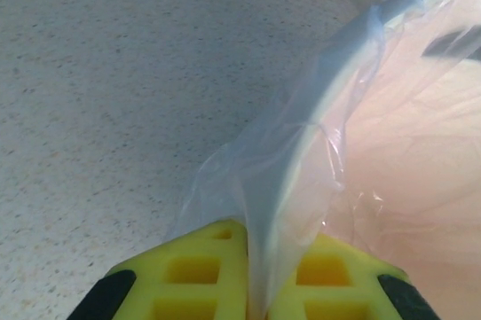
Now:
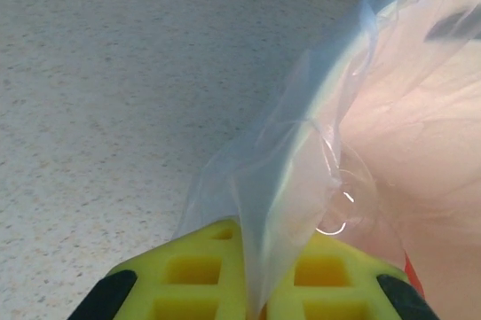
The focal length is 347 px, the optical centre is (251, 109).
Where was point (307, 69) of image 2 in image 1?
moved
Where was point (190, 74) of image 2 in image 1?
[199, 68]
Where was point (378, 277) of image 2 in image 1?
on the gripper
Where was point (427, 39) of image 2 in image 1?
moved
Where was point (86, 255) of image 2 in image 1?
[97, 245]
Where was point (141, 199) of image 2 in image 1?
[152, 189]
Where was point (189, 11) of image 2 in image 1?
[198, 6]
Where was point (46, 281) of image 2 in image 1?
[56, 271]
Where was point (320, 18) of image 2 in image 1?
[324, 17]
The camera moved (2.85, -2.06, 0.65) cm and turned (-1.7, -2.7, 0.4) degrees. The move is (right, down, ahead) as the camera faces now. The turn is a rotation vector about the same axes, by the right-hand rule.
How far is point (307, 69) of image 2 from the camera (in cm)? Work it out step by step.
Same point in image 1: it moved, so can't triangulate
Estimated depth ≈ 9.0 cm
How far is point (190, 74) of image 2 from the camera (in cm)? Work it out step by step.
Same point in image 1: (199, 68)
Lens distortion: small
With the camera's turn undone = (199, 68) rotated by (1.7, 2.7, -0.4) degrees = (215, 58)
Shift in x = 215 − 190 = 25 px
Pixels from centre = 215 − 251 = -36 px
Depth = (focal length × move right − pixels from centre × move ahead) / shift = (347 × 2.85 − (-36) × 0.65) / 25 = (988.95 − (-23.4)) / 25 = 1012.35 / 25 = 40.5 cm
